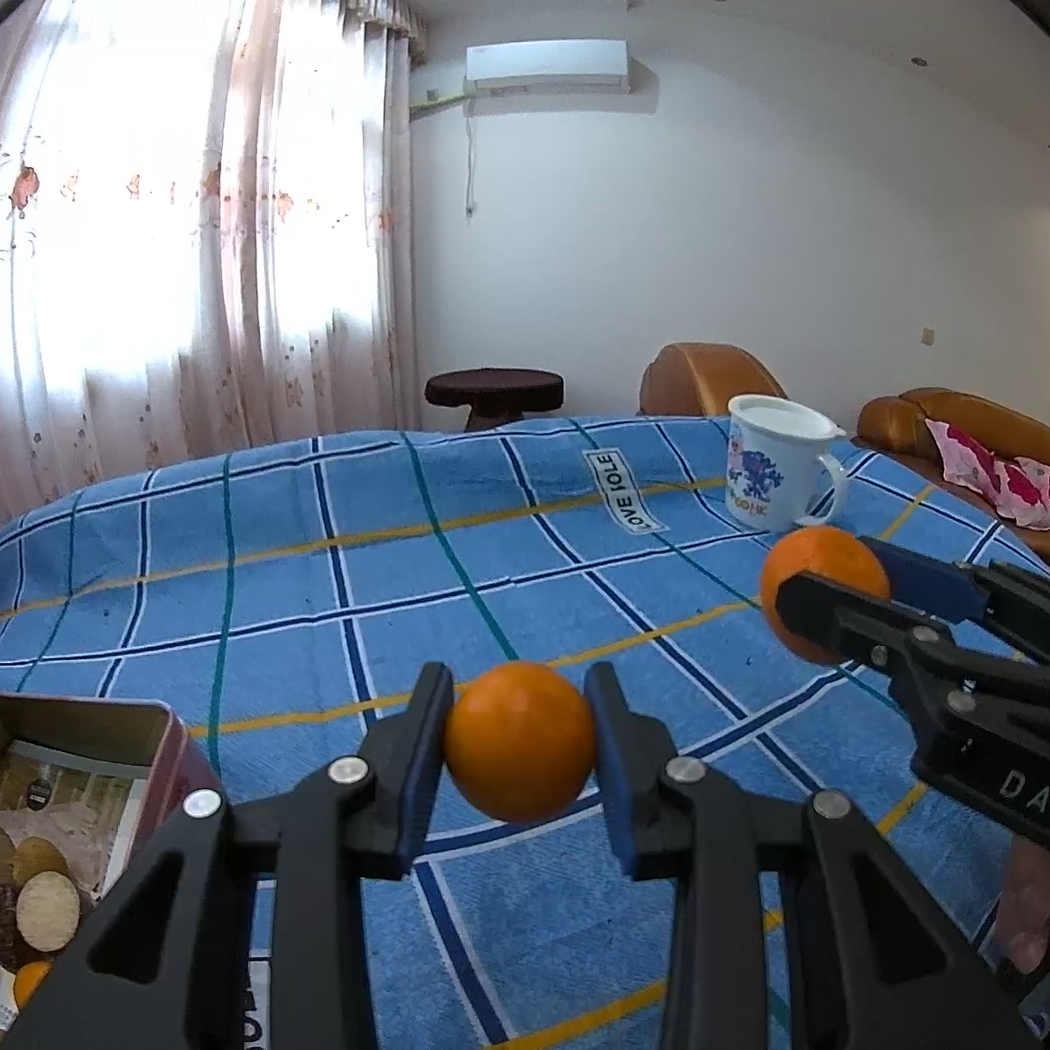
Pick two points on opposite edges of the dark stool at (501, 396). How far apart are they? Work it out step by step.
True size ≈ 54.6 cm
Edges: (435, 404), (563, 389)
Size in the image = √((563 − 435)² + (404 − 389)²) = 129 px
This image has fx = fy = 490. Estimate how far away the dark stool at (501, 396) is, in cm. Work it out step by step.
Distance from the camera = focal length × true size / size in the image = 490 × 54.6 / 129 = 207.4 cm
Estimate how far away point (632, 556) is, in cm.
33.9
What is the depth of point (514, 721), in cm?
9.4
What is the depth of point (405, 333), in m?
2.210
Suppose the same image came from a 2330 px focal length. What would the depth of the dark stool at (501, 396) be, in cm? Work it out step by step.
Distance from the camera = focal length × true size / size in the image = 2330 × 54.6 / 129 = 986.2 cm
